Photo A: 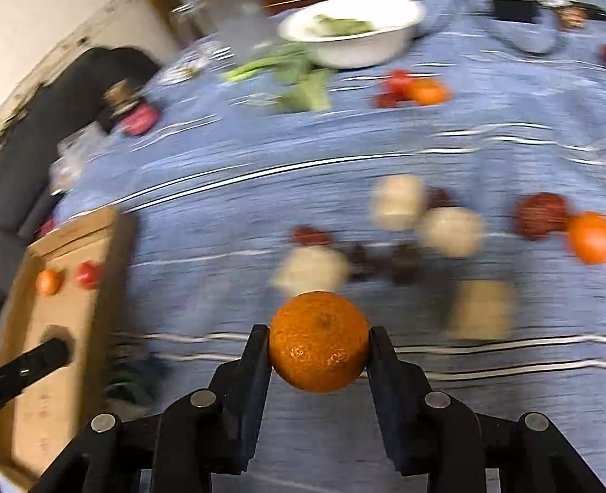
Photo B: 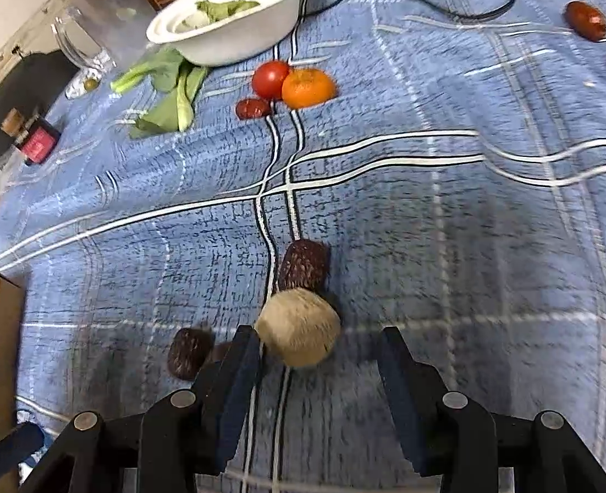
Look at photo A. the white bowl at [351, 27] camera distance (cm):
32
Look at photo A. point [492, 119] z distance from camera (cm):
22
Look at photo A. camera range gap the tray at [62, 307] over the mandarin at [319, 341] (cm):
21
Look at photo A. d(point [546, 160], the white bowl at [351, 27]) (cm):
25
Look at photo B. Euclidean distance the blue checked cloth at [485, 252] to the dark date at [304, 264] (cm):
8
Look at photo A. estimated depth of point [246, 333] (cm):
22
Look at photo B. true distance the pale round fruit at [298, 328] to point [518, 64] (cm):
19
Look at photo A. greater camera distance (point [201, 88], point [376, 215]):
point [201, 88]
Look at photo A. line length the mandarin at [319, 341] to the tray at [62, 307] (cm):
35
